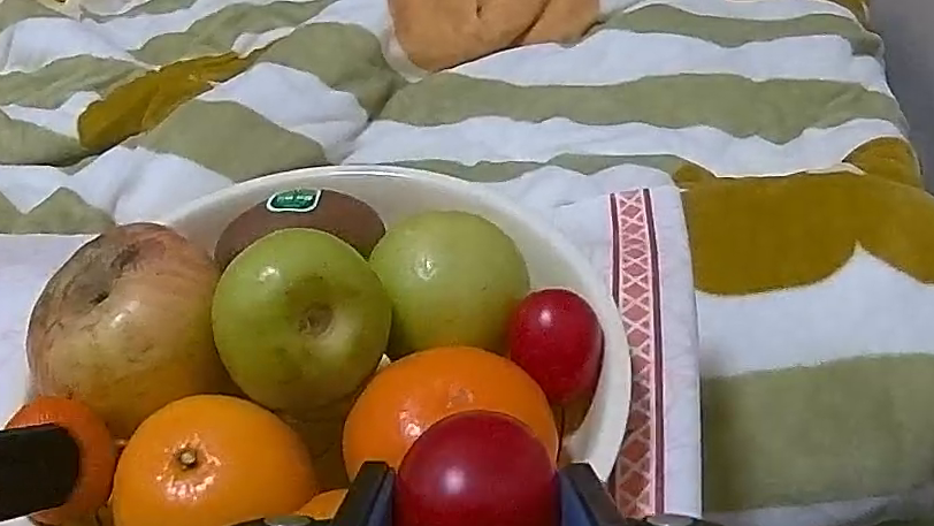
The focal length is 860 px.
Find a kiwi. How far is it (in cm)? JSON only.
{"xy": [296, 203], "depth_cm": 29.7}
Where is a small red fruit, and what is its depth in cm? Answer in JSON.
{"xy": [474, 488], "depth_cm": 13.1}
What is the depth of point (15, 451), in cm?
15.6
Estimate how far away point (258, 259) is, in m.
0.236
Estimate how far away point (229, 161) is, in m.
0.655
